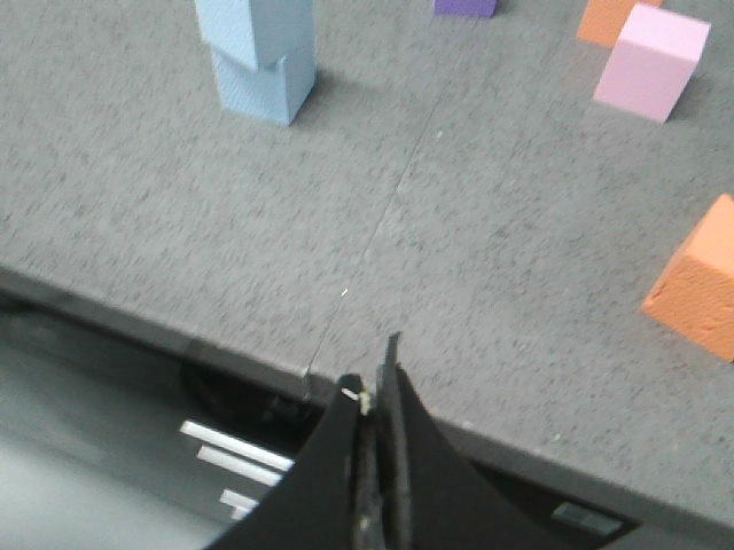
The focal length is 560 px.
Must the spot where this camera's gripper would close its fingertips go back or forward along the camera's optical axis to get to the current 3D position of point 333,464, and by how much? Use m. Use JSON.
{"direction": "back", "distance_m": 0.037}

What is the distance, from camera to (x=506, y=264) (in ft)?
1.259

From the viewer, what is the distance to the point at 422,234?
39.7cm

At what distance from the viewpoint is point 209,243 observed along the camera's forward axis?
0.385 meters

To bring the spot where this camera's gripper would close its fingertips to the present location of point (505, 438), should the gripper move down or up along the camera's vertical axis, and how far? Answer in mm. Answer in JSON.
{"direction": "down", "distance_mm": 65}

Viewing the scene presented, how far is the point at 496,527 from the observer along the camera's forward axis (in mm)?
64

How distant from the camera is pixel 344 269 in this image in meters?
0.376

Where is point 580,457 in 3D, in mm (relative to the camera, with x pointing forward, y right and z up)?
(307, 117, -106)

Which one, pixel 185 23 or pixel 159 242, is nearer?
pixel 159 242

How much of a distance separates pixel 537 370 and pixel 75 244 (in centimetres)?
30.9

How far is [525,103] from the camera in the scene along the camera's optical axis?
0.489 m

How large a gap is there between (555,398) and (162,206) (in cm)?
29.0

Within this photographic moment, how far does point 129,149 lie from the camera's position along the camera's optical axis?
0.438m

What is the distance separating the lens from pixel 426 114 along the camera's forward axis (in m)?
0.476

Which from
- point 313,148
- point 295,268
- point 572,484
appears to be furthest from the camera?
point 313,148

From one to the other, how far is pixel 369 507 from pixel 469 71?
484 mm

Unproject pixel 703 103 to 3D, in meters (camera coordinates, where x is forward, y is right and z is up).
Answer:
(0.494, 0.295, 0.137)

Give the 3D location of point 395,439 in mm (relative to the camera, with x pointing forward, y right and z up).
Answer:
(86, 5, -27)

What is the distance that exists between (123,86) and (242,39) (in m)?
0.153

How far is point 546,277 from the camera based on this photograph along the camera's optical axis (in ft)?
1.239

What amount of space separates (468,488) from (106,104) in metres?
0.481

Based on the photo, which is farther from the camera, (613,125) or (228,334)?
(613,125)

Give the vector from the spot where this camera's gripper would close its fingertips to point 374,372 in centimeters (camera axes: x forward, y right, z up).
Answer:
(21.6, 0.4, -3.4)

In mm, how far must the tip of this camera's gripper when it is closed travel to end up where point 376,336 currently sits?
231

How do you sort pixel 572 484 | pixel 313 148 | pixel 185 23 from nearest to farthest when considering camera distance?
pixel 572 484, pixel 313 148, pixel 185 23

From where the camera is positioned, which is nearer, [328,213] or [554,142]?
[328,213]

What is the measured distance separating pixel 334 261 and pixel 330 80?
19.8cm
